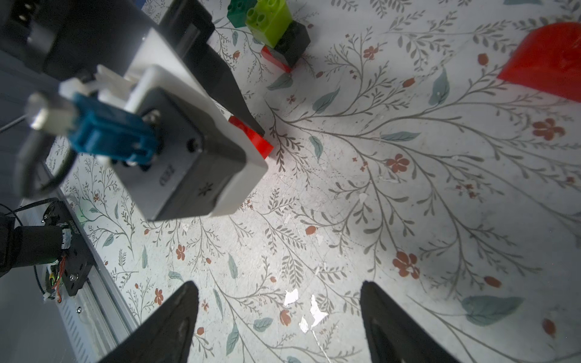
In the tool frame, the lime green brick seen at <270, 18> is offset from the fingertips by 0.012 metres to the left, 0.127 metres up and 0.166 metres forward.
